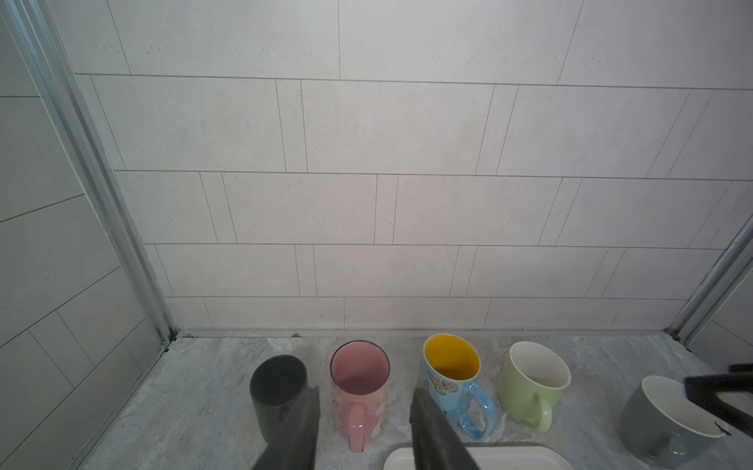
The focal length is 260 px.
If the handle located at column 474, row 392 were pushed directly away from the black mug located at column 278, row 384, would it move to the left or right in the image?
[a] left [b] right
[b]
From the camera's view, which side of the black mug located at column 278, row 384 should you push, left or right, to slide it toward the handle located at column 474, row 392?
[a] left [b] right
[a]
